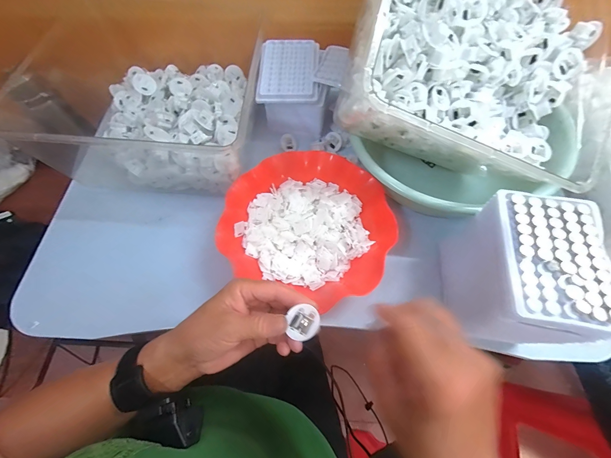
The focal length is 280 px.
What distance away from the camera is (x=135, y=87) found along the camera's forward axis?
17.42 inches

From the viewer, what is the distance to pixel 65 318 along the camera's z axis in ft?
1.211

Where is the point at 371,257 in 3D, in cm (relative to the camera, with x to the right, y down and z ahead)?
(8.6, 3.7, 36.1)

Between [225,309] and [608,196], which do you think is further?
[608,196]

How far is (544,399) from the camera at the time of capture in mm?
709

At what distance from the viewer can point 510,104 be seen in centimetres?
36.8

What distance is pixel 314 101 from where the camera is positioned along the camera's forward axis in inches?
17.24

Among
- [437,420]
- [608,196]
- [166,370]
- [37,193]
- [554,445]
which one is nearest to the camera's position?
[437,420]

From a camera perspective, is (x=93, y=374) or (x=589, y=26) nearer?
(x=93, y=374)

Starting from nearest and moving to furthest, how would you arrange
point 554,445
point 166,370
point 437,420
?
point 437,420, point 166,370, point 554,445

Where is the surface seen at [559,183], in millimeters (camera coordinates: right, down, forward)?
(297, -53, 324)

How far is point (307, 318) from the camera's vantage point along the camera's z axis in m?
0.256

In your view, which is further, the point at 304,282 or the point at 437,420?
the point at 304,282

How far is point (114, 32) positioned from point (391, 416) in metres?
0.699

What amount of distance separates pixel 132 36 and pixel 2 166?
0.423 metres

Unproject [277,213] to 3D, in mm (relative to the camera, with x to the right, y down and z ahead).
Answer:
(-41, -23, 406)

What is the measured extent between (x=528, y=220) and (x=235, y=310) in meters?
0.293

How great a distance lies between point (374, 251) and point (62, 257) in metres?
0.436

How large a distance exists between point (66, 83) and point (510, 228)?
27.10 inches

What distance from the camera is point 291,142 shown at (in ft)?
1.607

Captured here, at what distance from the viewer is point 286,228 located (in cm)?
39.5

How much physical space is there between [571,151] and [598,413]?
1.753ft

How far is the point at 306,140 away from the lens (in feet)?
1.633
